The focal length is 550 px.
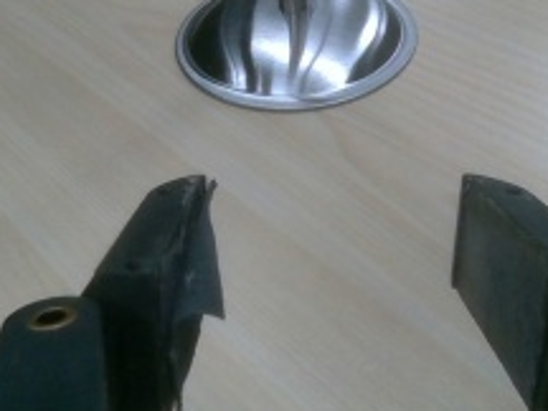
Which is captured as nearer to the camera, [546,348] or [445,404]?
[546,348]

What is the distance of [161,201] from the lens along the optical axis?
3.62 inches

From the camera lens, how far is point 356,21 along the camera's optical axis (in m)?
0.334

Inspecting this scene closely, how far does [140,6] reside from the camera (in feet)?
1.241

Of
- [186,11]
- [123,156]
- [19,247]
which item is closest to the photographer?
[19,247]

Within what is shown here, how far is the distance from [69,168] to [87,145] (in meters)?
0.017

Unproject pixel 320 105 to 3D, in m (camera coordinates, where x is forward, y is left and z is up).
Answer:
(0.298, -0.026, 0.055)

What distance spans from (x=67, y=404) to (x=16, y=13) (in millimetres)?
398

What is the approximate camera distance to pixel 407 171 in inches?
10.54

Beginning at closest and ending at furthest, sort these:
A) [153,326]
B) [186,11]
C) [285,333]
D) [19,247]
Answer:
[153,326]
[285,333]
[19,247]
[186,11]

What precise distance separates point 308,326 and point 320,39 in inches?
7.17

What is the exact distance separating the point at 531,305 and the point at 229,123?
0.777ft

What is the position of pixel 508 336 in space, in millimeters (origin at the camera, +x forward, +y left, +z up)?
(85, -36, -20)

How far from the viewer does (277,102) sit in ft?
0.984

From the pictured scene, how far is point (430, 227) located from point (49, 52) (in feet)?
0.863

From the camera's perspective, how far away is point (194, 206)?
0.091 m

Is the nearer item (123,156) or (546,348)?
(546,348)

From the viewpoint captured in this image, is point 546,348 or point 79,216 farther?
point 79,216

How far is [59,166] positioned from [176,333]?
235 mm

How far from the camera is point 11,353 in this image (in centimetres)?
6.2

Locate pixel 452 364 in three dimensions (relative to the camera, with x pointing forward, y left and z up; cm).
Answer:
(20.8, -6.7, -5.9)

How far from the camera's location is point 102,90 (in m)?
0.324

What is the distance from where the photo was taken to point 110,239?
0.255 meters
